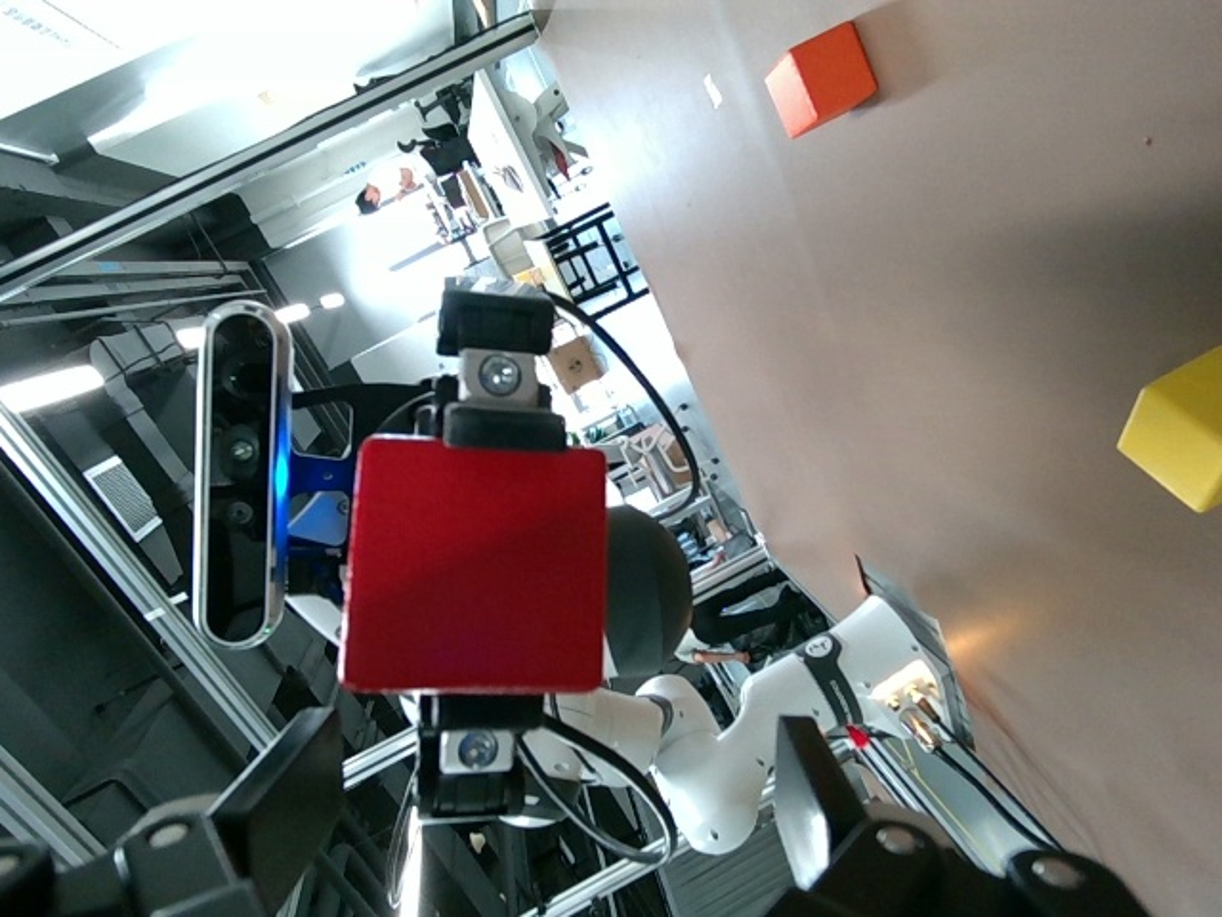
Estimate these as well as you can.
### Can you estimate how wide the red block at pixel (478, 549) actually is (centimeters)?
roughly 4.6 centimeters

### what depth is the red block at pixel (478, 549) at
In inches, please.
roughly 5.3 inches

